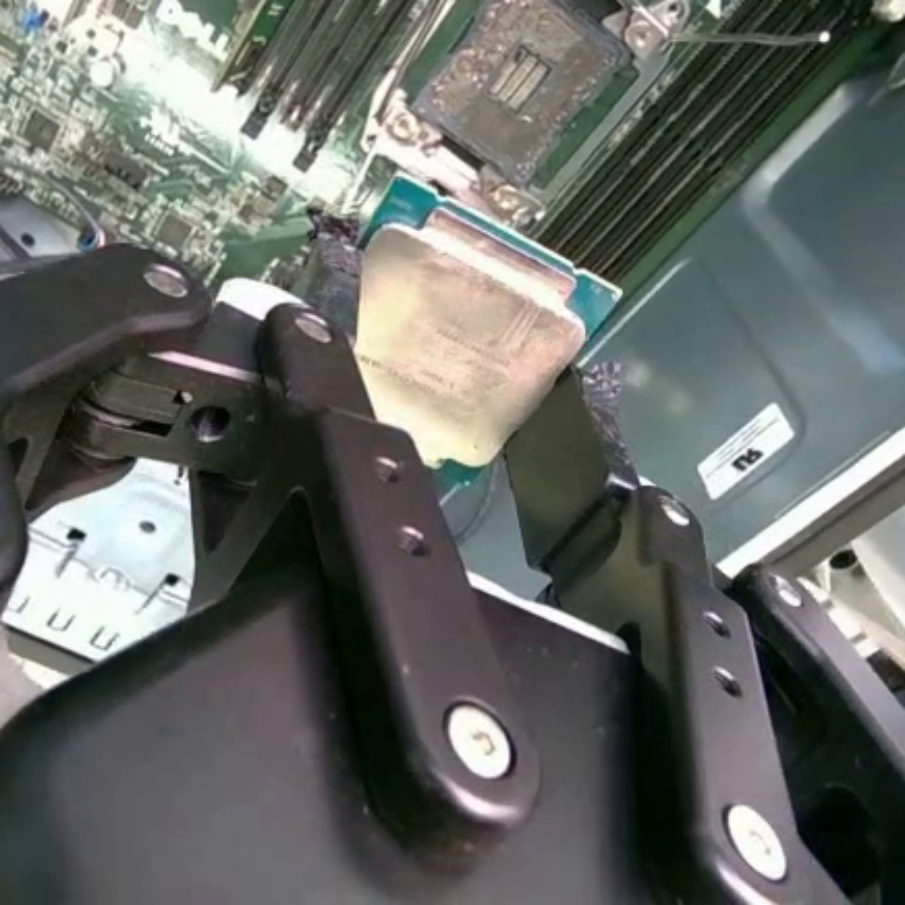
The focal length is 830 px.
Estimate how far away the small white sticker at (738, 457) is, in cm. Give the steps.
Physical span ≈ 2.9 cm
Edges: (706, 485), (786, 419)
Span in the image = √((786 − 706)² + (485 − 419)²) = 104 px
Depth = focal length × physical span ÷ span in the image = 830 × 2.9 ÷ 104 = 23.1 cm
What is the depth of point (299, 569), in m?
0.079
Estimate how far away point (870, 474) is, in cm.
18.9
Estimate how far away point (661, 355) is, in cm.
29.7
